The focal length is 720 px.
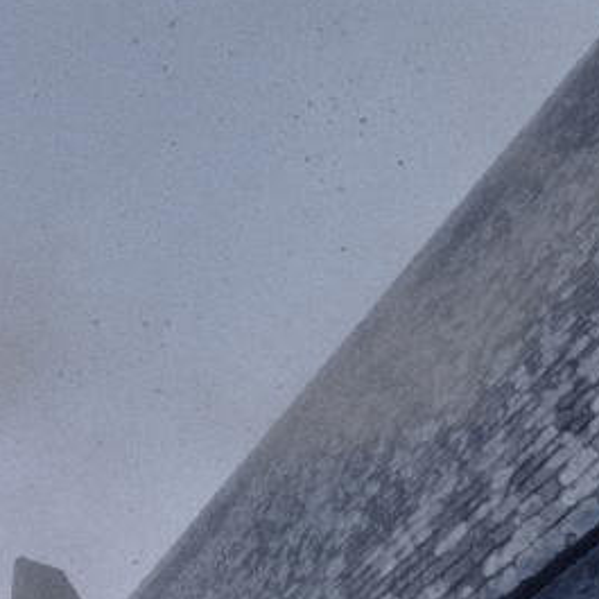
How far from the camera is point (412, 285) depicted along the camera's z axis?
1523cm

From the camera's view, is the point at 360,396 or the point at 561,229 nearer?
the point at 561,229

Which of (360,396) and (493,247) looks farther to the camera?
(360,396)

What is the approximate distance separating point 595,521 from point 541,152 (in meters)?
8.17

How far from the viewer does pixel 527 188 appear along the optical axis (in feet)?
43.7

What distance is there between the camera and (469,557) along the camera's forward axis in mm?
8370

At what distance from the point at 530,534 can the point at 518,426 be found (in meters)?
1.71

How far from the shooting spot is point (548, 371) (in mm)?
9469

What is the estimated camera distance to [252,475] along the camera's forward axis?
16645 millimetres

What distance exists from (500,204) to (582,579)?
7.98 m

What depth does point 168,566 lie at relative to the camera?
17.7 metres

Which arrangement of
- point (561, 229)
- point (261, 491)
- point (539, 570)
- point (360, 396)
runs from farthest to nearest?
1. point (261, 491)
2. point (360, 396)
3. point (561, 229)
4. point (539, 570)

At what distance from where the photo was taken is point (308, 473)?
1374cm

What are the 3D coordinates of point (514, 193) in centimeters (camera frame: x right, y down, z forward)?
(370, -169, 1372)

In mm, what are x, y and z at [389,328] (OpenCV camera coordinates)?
(1764, 714, 14853)

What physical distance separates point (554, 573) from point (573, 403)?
2143 millimetres

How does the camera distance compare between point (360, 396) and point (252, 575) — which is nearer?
point (252, 575)

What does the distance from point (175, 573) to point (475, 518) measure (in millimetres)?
10898

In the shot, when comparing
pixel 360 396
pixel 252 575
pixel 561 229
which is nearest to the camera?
pixel 561 229

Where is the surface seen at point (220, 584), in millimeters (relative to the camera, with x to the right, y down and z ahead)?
(-1629, 5923, 14076)

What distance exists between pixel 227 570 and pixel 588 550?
876cm

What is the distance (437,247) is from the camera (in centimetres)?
1533

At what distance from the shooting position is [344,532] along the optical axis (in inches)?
435
